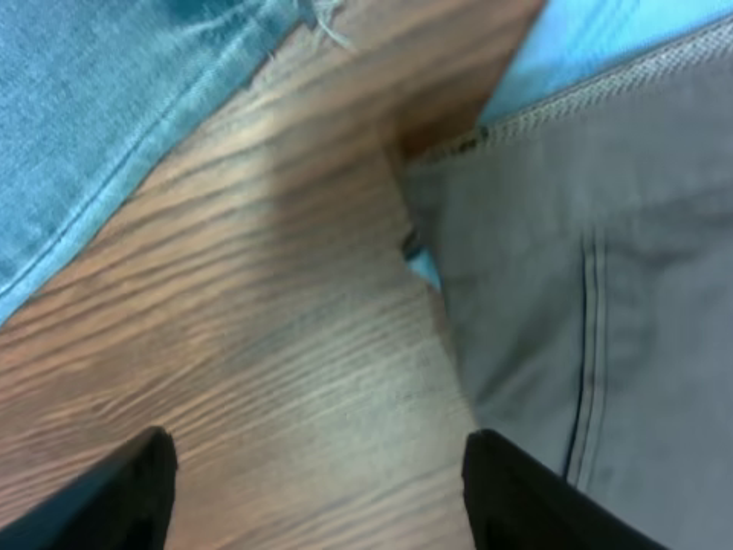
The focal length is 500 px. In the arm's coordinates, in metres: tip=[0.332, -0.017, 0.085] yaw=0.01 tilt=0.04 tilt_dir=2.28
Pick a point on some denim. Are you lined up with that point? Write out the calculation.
Denim: pixel (14, 104)
Where the gripper would land: (325, 270)
Gap right in the image ~ -0.103 m
Gap up in the image ~ 0.057 m
Image right, in the arm's axes = (cos(yaw), sin(yaw)) = (cos(0.01), sin(0.01)) = (1.000, 0.010)
Image up, in the arm's axes = (-sin(yaw), cos(yaw)) = (-0.010, 1.000)
Move = gap right * image right + gap up * image up = -0.103 * (1.000, 0.010) + 0.057 * (-0.010, 1.000) = (-0.104, 0.056) m
Goal = tip + move = (0.332, -0.017) + (-0.104, 0.056) = (0.228, 0.039) m
Length of the move = sqrt((-0.104)**2 + 0.056**2) = 0.118 m
Lined up (within 0.02 m)? 0.118 >= 0.02, so no
